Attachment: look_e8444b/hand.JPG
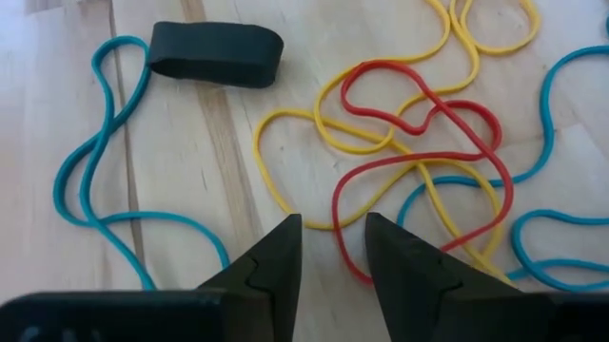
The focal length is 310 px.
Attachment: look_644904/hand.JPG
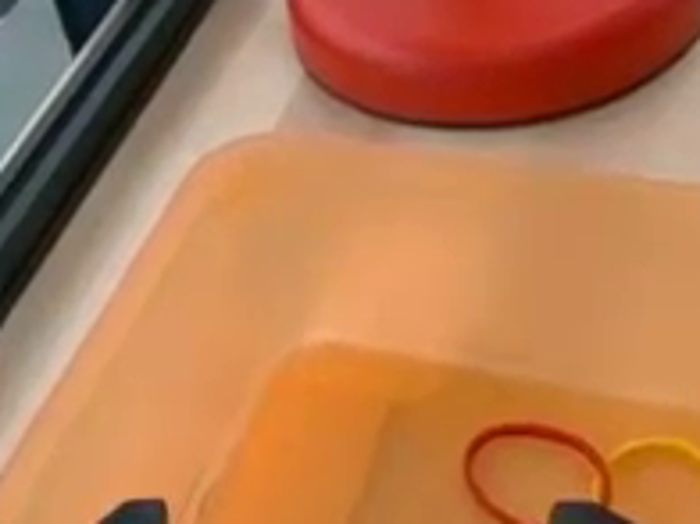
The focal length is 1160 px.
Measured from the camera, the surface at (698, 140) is 360 millimetres away.
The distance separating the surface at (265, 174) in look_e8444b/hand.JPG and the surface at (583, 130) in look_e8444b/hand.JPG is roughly 122 millimetres.
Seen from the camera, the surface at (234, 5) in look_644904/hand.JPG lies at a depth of 448 millimetres.
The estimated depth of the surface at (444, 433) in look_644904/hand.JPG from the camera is 295 millimetres.
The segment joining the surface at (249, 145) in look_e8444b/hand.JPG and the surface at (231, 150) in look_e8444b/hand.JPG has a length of 7 millimetres.
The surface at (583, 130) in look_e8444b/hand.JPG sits 116 millimetres from the camera.
